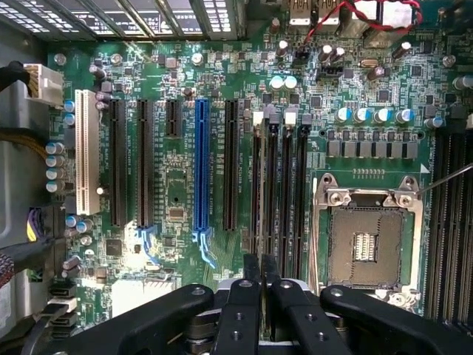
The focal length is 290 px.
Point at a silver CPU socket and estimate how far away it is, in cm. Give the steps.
Pixel: (365, 237)
Edge pixels: (313, 229), (420, 235)
Size in the image = √((420 - 313)² + (235 - 229)²) = 107 px
Real size ≈ 7.5 cm
Depth = focal length · real size / size in the image = 290 · 7.5 / 107 = 20.3 cm
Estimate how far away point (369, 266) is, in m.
0.203
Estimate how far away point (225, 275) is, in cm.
21.1
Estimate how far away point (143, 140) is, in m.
0.198
